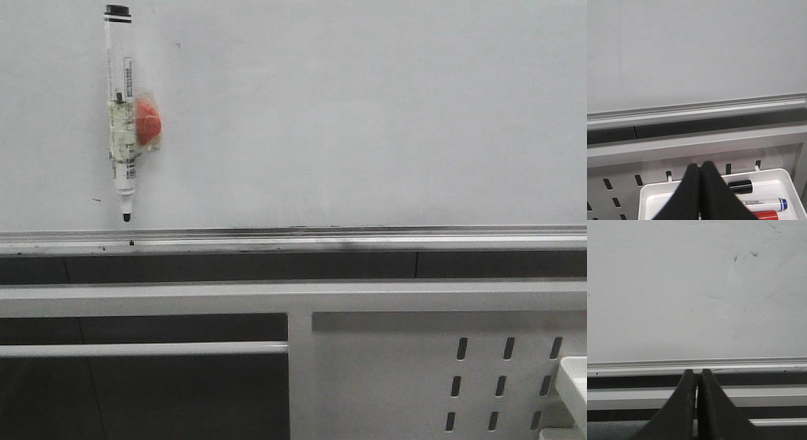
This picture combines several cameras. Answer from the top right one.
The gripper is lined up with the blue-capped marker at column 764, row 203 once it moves 8cm to the right and 14cm down.
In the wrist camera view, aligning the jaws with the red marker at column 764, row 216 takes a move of 8cm to the right and 15cm down.
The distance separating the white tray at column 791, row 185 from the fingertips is 24cm.
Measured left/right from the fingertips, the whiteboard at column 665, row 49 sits 3cm to the left.
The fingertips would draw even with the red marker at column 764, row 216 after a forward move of 13cm.
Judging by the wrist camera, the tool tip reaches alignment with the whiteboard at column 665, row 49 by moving up.
